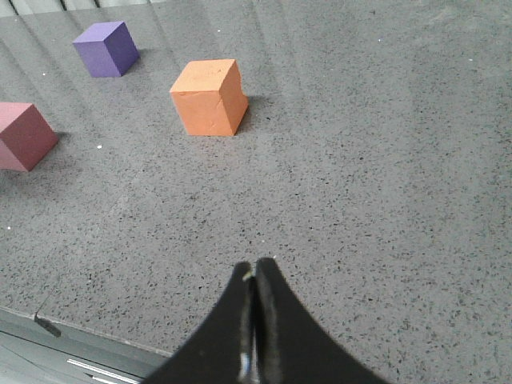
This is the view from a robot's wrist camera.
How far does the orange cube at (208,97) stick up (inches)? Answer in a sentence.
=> Its top is 2.4 inches up.
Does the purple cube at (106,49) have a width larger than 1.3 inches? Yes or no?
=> Yes.
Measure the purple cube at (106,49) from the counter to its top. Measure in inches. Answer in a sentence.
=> Its top is 2.4 inches up.
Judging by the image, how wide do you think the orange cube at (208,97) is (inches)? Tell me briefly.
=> Something like 3.5 inches.
